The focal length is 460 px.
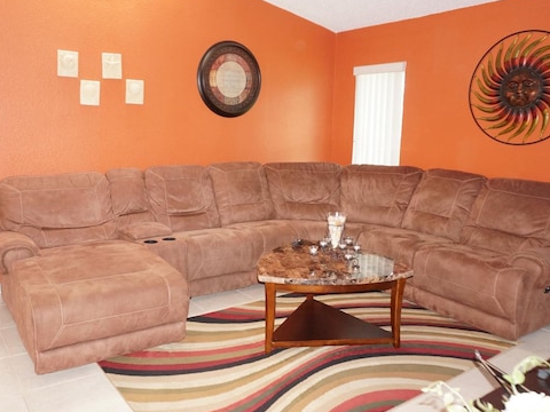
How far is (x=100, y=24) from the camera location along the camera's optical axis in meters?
3.93

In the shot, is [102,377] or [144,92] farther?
[144,92]

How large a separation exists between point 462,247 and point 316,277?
5.03 ft

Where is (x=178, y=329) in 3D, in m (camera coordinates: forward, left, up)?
(2.85, 0.60, -0.77)

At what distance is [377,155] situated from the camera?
5338 mm

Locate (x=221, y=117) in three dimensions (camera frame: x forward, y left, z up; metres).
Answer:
(4.85, 0.57, 0.94)

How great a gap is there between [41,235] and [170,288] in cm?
135

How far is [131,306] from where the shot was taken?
2609 mm

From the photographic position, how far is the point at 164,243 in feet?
11.5

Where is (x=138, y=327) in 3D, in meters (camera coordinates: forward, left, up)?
(2.67, 0.81, -0.72)

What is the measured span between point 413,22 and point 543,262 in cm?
282

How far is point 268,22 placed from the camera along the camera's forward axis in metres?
5.02

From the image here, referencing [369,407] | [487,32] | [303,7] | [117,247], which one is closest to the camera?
[369,407]

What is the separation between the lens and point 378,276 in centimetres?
280

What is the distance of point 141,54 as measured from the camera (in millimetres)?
4209

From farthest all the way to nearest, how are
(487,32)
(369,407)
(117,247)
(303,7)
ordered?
(303,7)
(487,32)
(117,247)
(369,407)

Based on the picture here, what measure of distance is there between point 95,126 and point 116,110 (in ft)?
0.80

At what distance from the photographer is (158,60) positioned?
14.2 ft

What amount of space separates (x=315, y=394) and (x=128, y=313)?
1119mm

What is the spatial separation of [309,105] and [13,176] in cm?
337

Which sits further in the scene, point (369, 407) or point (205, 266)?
point (205, 266)

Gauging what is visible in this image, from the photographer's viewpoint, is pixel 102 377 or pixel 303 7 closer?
pixel 102 377

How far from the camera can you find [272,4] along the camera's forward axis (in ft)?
16.4
